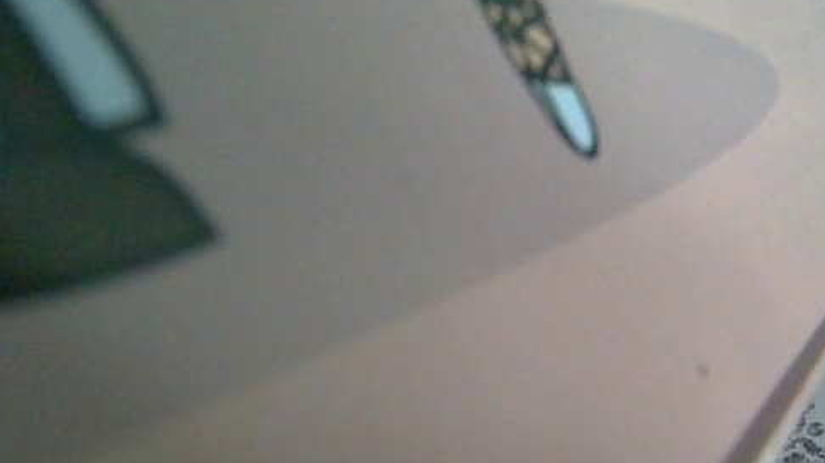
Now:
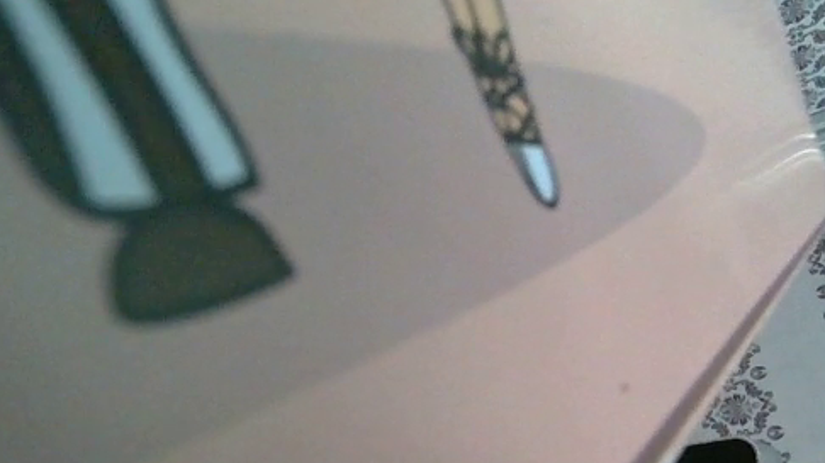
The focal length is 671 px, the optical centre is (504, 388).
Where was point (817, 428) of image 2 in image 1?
out of view
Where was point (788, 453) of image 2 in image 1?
out of view
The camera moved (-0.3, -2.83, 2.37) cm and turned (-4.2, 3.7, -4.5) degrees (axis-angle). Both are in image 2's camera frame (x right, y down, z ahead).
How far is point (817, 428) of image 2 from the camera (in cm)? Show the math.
In image 1: out of view, so can't triangulate
Estimated depth ≈ 60.9 cm
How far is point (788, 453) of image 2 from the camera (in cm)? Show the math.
In image 1: out of view, so can't triangulate
Estimated depth ≈ 61.6 cm
